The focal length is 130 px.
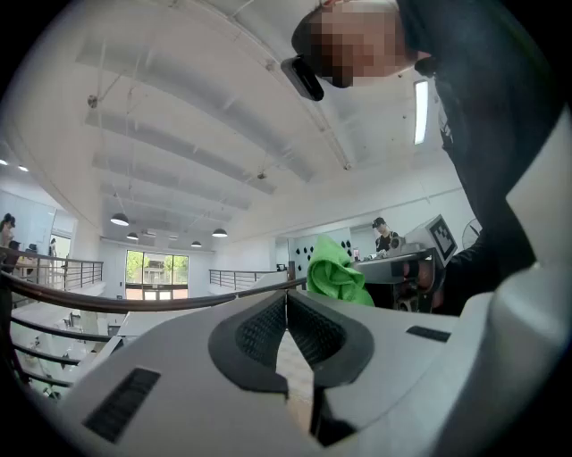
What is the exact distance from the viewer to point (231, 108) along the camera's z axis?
70.56 inches

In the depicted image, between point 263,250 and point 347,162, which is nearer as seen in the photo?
point 347,162

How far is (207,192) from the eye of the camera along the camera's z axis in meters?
3.90

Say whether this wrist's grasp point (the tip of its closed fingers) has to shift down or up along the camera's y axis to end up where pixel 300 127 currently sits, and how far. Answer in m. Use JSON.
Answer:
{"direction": "up", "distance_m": 1.944}

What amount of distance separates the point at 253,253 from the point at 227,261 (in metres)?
1.50

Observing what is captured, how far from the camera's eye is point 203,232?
19.071ft

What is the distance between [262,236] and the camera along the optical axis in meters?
4.59

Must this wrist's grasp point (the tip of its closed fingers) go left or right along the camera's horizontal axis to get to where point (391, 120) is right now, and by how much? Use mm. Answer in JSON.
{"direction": "right", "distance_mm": 1991}

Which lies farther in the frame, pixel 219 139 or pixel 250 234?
pixel 250 234

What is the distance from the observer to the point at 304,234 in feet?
17.73

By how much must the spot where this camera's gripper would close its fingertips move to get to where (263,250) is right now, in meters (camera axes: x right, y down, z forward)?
(-0.801, 0.819, 4.637)

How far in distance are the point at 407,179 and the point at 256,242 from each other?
490.9 cm

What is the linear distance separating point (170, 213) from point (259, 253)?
12.403 ft

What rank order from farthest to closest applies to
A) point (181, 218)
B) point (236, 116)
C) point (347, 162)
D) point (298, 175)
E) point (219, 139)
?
point (181, 218), point (298, 175), point (347, 162), point (219, 139), point (236, 116)

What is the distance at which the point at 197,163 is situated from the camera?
2.84 metres

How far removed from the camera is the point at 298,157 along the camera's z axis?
3021 mm

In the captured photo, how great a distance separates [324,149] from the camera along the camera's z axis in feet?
9.01

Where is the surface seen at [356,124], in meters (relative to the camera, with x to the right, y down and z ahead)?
(1.317, -1.898, 2.012)

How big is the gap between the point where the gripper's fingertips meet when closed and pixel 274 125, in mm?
2872

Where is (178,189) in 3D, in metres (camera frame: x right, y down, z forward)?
(-3.119, -1.061, 3.285)

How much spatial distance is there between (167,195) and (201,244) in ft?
9.54

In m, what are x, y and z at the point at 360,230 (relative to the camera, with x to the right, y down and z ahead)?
(2.597, 0.165, 4.339)

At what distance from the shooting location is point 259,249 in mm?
4818

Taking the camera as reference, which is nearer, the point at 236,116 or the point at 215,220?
the point at 236,116

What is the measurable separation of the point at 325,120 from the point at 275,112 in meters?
0.87

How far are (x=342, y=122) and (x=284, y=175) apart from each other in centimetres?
199.0

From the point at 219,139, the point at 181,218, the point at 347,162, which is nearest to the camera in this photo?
the point at 219,139
